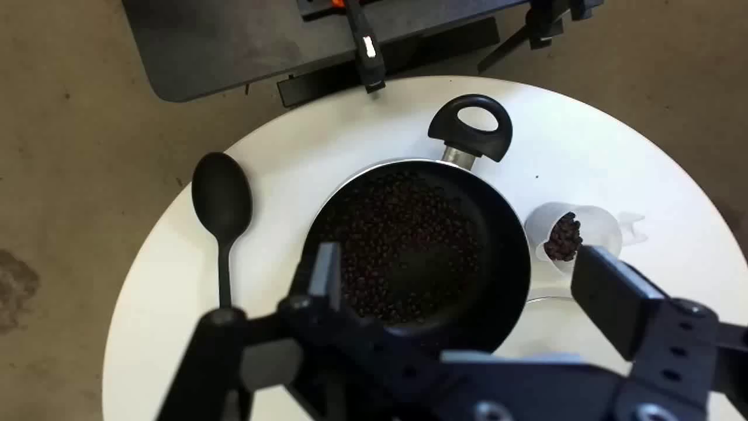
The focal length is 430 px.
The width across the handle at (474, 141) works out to 8.0 centimeters.
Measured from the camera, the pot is 55.3 centimeters away.
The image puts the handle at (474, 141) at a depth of 43.6 centimeters.
